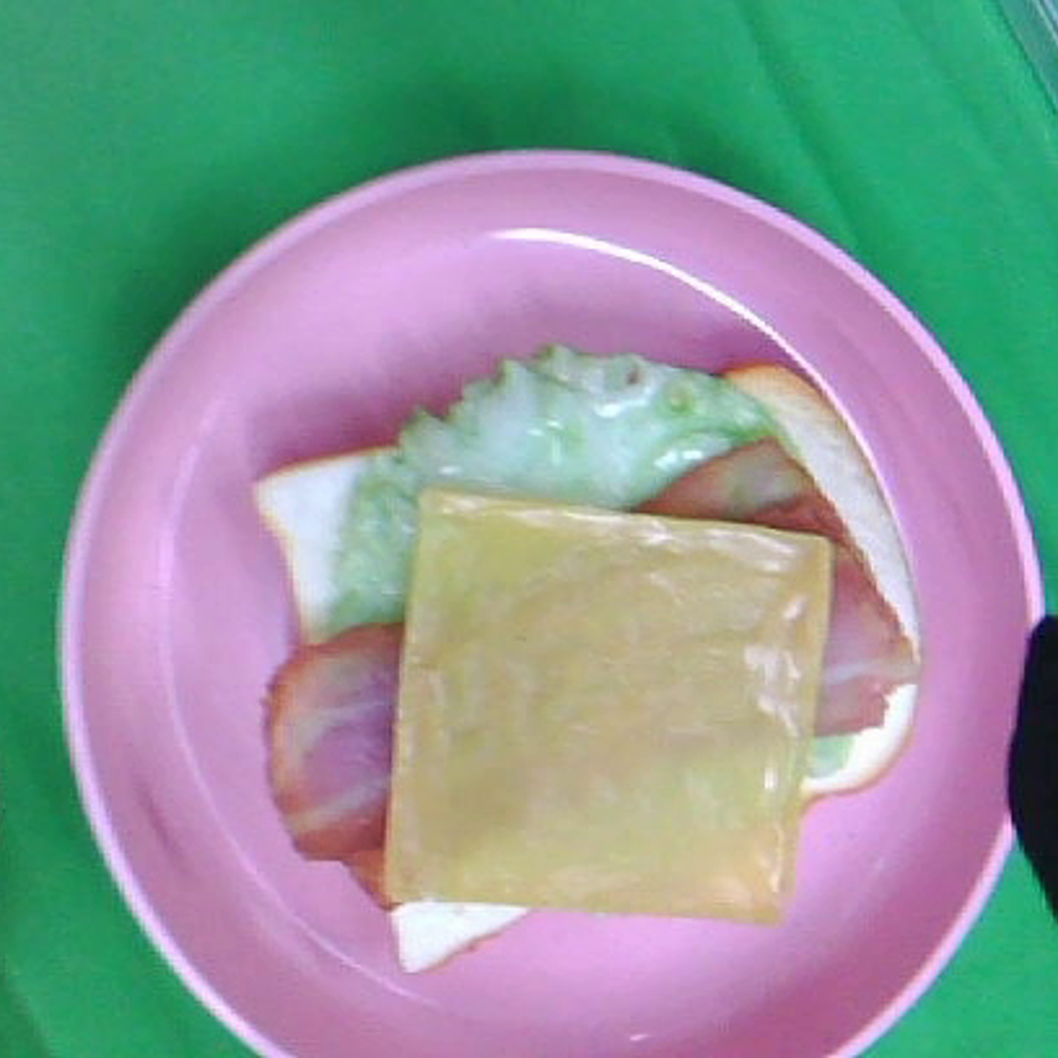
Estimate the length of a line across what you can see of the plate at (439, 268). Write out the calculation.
Actual size ≈ 20.8 cm
Opposite edges: (63, 605), (1041, 605)
Apparent size = 1041 - 63 = 978 px
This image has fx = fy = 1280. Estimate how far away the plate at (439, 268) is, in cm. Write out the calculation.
Distance from the camera = focal length · actual size / apparent size = 1280 · 20.8 / 978 = 27.2 cm
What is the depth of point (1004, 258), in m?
0.317
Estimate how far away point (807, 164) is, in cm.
31.2
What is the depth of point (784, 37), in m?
0.311
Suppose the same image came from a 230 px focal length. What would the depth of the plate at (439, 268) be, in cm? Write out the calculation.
Distance from the camera = focal length · actual size / apparent size = 230 · 20.8 / 978 = 4.9 cm
